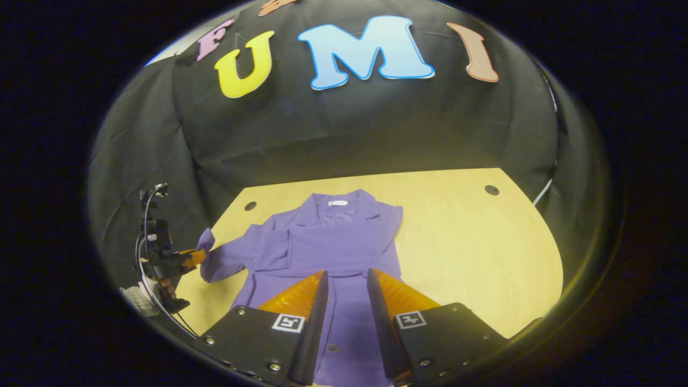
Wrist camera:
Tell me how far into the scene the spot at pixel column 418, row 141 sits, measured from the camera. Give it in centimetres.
50.2 centimetres.

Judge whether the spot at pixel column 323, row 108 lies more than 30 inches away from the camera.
No.

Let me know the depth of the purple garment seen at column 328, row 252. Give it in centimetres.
36.3 centimetres.

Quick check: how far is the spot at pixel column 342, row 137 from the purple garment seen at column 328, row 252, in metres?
0.400 metres.

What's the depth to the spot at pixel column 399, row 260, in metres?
0.319 metres.

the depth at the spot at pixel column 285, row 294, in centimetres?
9.7 centimetres.

